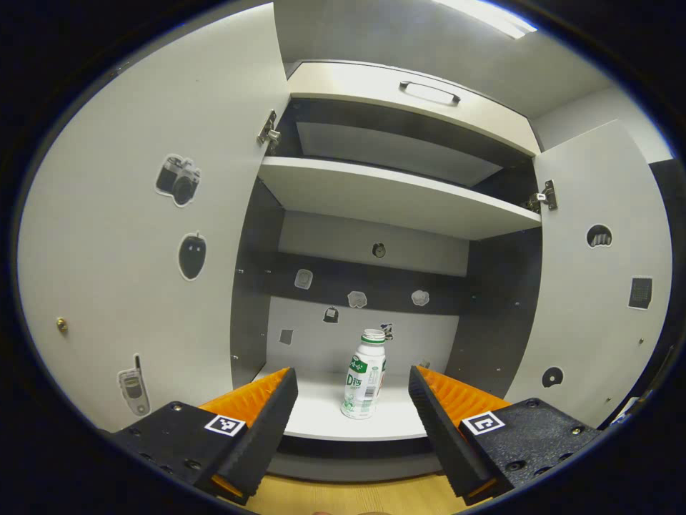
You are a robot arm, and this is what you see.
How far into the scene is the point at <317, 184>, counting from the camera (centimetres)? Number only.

33.8

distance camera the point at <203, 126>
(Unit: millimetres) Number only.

128

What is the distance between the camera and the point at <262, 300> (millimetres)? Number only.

448

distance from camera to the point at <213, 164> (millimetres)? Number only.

164

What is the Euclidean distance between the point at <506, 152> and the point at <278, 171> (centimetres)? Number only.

41.8

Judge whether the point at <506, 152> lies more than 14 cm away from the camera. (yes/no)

yes

